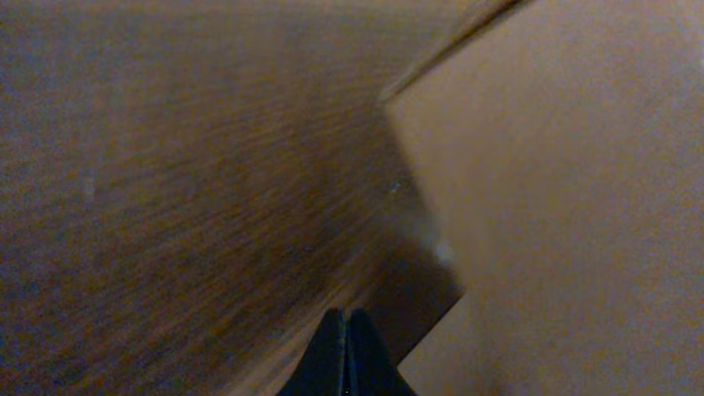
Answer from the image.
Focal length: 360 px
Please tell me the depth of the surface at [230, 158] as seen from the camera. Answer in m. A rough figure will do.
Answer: Roughly 0.08 metres from the viewpoint.
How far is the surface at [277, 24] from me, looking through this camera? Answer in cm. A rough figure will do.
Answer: Roughly 8 centimetres from the viewpoint.
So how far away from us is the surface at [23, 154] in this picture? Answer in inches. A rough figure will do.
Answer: Maybe 2 inches.
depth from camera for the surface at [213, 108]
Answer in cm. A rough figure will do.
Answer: Roughly 7 centimetres from the viewpoint.
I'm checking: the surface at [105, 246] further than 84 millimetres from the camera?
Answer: no
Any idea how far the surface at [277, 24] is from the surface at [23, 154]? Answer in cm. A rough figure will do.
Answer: The distance is about 6 centimetres.
